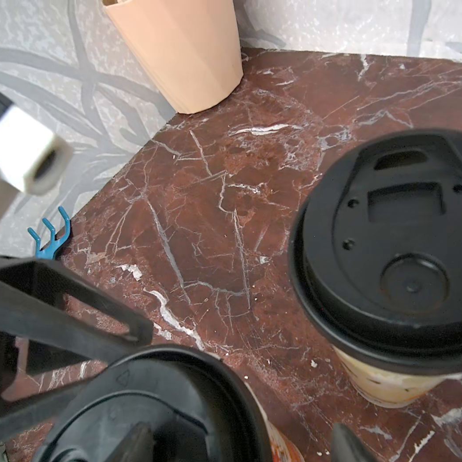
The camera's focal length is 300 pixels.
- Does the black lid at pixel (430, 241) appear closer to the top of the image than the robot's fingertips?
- Yes.
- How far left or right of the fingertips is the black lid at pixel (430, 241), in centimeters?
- Looks like 6.2 centimeters to the right.
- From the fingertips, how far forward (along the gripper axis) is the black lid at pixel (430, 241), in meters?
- Something like 0.028 meters.
